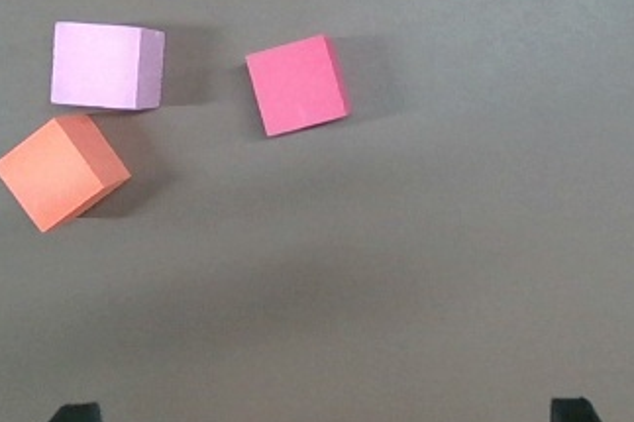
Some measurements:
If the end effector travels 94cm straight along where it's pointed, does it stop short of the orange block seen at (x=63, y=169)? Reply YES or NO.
NO.
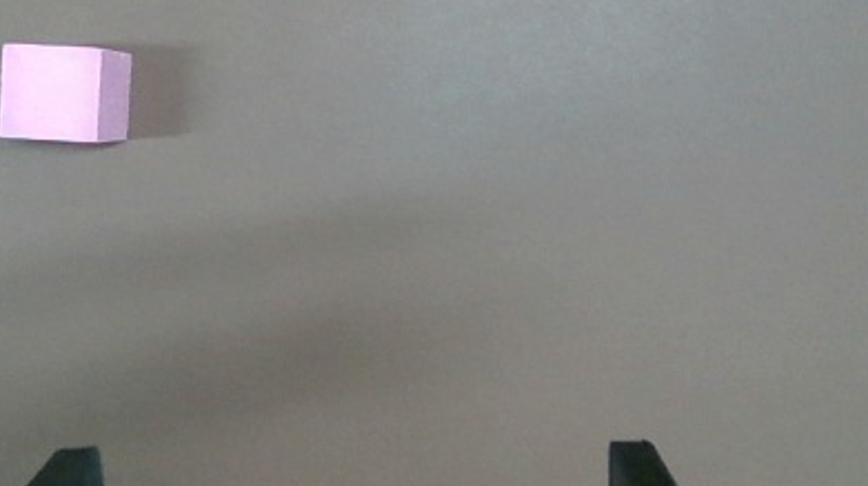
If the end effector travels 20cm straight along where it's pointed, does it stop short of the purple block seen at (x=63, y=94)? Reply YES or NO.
YES.
